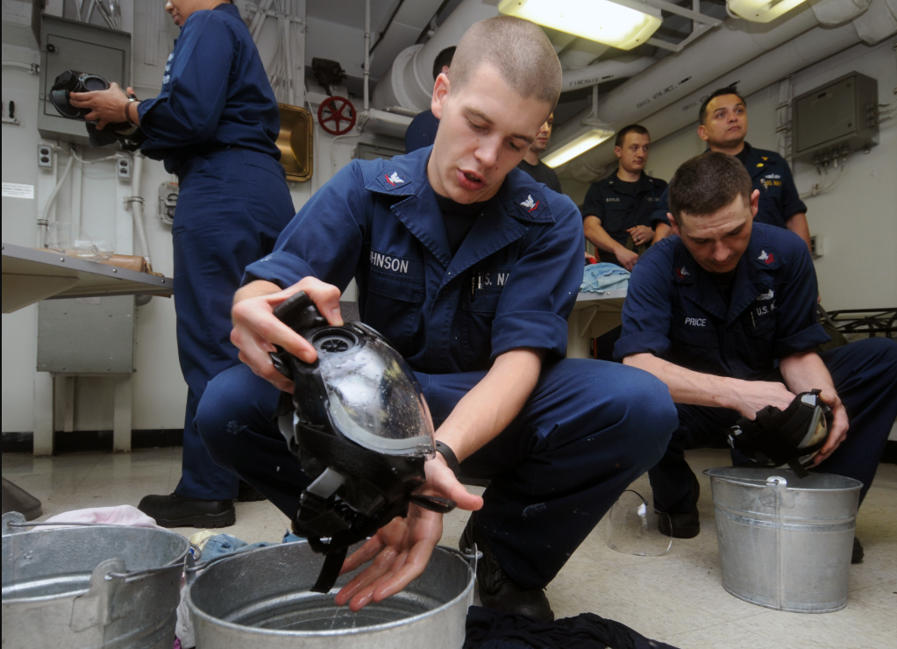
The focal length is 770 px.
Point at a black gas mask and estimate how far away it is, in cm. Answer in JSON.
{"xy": [352, 434], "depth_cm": 83.9}
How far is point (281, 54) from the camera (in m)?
4.046
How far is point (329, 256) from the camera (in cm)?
130.7
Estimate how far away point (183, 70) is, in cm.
185.1
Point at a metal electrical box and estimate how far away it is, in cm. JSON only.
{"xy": [79, 59], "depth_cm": 329.8}
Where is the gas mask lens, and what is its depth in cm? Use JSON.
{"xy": [373, 395], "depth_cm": 86.2}
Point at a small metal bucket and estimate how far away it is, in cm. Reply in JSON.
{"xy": [785, 537], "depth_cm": 143.7}
